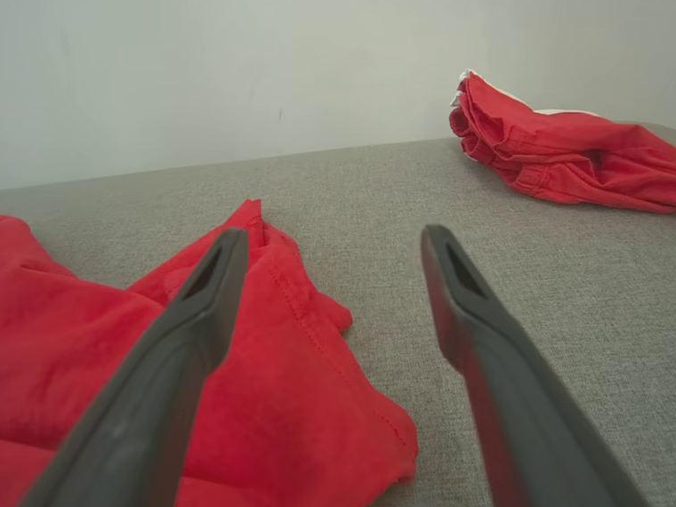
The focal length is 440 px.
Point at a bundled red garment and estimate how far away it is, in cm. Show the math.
Position in the image: (573, 157)
Opposite edges: (570, 203), (597, 117)
Span in pixels = √((597 - 570)² + (203 - 117)²) = 90 px
Actual span ≈ 6.3 cm
Distance = focal length · actual span / span in pixels = 440 · 6.3 / 90 = 30.8 cm
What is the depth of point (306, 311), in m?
0.207
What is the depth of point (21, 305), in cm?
22.0
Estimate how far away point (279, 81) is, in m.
0.576
